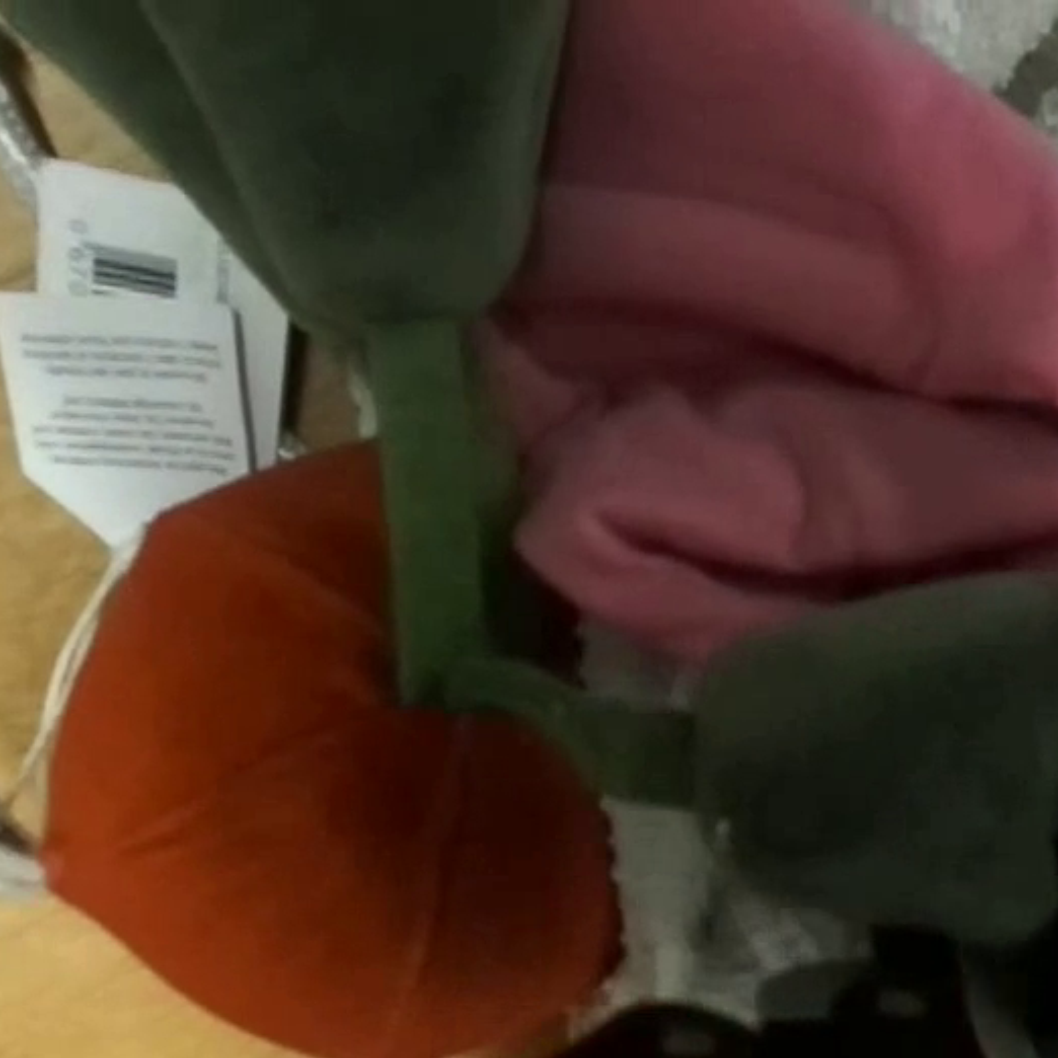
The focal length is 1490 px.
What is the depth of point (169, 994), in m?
0.240
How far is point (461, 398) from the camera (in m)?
0.154
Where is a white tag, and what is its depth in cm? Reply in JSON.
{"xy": [122, 382], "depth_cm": 20.4}
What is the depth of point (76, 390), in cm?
20.4
